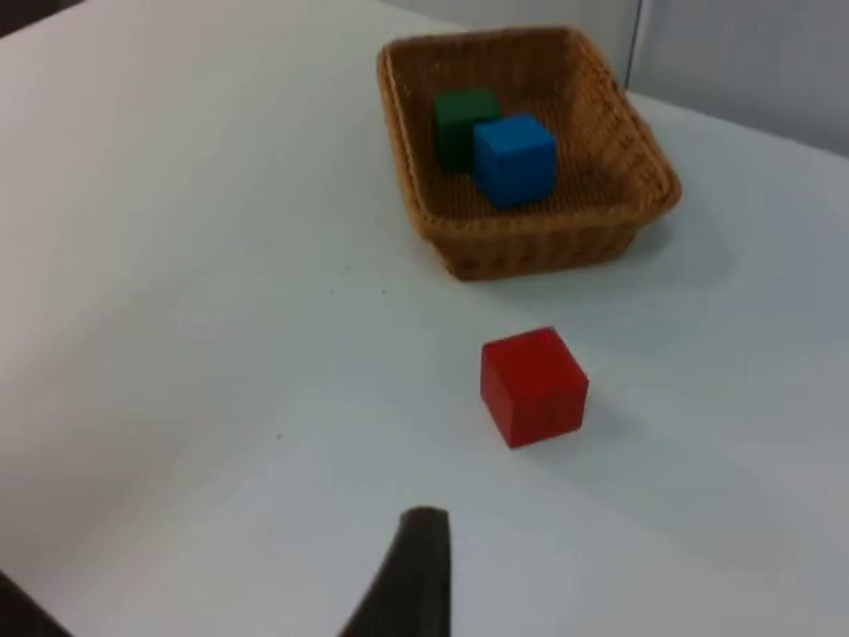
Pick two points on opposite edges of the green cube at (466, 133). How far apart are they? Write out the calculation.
Physical span ≈ 6.6 cm
Edges: (466, 90), (466, 171)
Span in the image = 171 - 90 = 81 px
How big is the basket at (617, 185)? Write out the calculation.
Physical span ≈ 19.8 cm
Edges: (396, 170), (644, 123)
Span in the image = √((644 - 396)² + (170 - 123)²) = 252 px
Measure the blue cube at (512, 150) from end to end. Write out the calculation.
Physical span ≈ 6.7 cm
Edges: (505, 119), (524, 202)
Span in the image = √((524 - 505)² + (202 - 119)²) = 85 px
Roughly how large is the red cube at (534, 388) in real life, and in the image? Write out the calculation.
Physical span ≈ 6.6 cm
Edges: (519, 335), (549, 437)
Span in the image = √((549 - 519)² + (437 - 335)²) = 106 px
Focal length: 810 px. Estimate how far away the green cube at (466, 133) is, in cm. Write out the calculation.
Depth = focal length × physical span / span in the image = 810 × 6.6 / 81 = 66.0 cm
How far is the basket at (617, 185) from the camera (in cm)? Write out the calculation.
Depth = focal length × physical span / span in the image = 810 × 19.8 / 252 = 63.6 cm
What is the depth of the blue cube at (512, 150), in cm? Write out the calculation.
Depth = focal length × physical span / span in the image = 810 × 6.7 / 85 = 63.8 cm
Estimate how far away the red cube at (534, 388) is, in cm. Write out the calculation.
Depth = focal length × physical span / span in the image = 810 × 6.6 / 106 = 50.4 cm
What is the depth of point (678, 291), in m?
0.594
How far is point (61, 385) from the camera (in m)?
0.546
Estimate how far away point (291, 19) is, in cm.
92.2
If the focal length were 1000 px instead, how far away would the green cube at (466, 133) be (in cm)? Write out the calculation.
Depth = focal length × physical span / span in the image = 1000 × 6.6 / 81 = 81.5 cm
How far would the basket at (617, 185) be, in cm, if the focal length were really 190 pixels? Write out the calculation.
Depth = focal length × physical span / span in the image = 190 × 19.8 / 252 = 14.9 cm
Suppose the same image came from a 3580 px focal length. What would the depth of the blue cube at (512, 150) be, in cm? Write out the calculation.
Depth = focal length × physical span / span in the image = 3580 × 6.7 / 85 = 282.2 cm
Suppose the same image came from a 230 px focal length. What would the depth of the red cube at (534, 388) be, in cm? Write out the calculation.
Depth = focal length × physical span / span in the image = 230 × 6.6 / 106 = 14.3 cm
